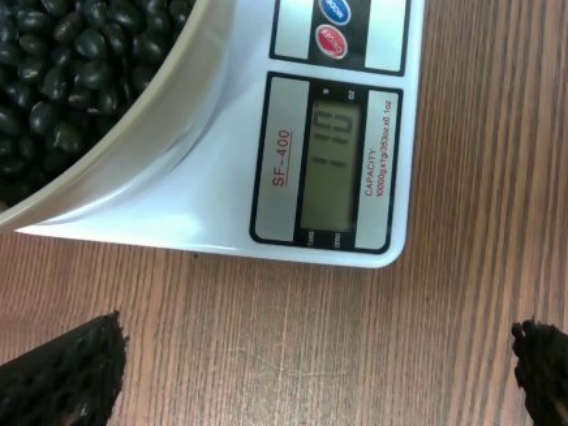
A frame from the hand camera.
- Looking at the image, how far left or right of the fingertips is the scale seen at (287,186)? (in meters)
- Should be 0.017 meters left.
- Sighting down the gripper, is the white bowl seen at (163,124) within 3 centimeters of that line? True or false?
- false
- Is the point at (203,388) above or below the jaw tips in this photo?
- The point at (203,388) appears below the jaw tips in the photo.
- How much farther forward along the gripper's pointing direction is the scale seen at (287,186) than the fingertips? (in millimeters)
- 80 millimeters in the pointing direction.
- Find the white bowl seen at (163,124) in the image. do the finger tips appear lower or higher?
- The finger tips are lower in the image.
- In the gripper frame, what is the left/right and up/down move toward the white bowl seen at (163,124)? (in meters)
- Shift 0.040 meters left and 0.042 meters up.
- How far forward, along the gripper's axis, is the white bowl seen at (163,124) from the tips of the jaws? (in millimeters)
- Around 28 millimeters forward.
